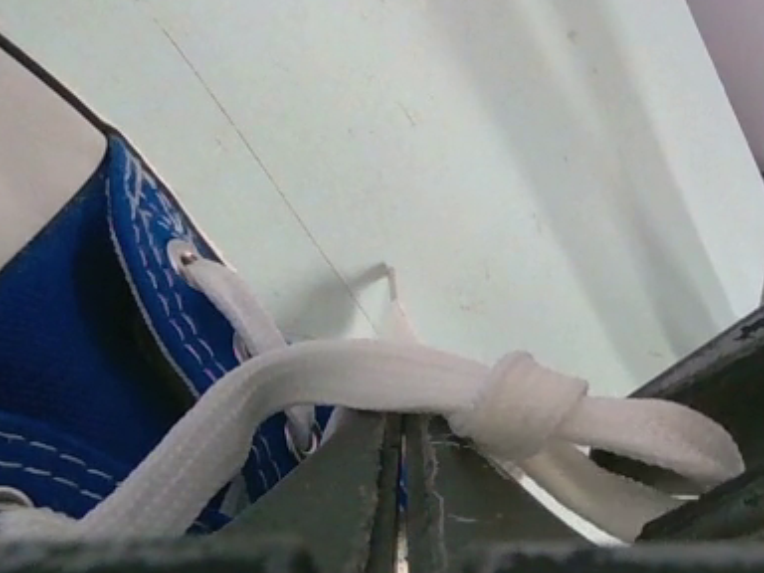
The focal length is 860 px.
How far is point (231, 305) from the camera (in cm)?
13.1
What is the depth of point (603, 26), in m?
0.424
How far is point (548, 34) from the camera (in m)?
0.367
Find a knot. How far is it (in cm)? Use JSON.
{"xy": [532, 394], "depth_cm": 10.4}
